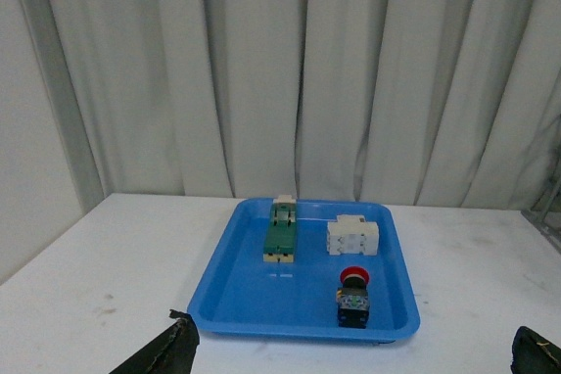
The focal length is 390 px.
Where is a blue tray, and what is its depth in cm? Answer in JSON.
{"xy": [247, 296], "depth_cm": 51.1}
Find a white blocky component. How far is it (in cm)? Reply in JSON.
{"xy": [350, 234], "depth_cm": 58.0}
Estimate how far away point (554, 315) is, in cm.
49.8
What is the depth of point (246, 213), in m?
0.656
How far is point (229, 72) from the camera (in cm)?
60.2
